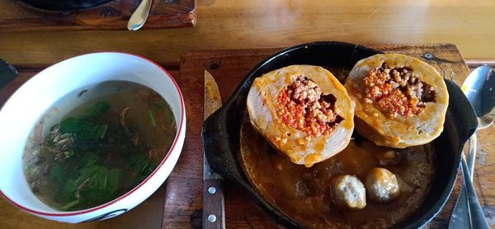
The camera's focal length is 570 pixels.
Determine the physical width of the skillet handle at (220, 145). Answer: 27 millimeters or so.
Next: overall length of the soup broth. Answer: I'd guess 133 millimeters.
need width of the meatball in gravy at (382, 185) Answer: Somewhere near 29 millimeters.
How long is the minced meat topping at (397, 91) please? Answer: About 62 millimeters, I think.
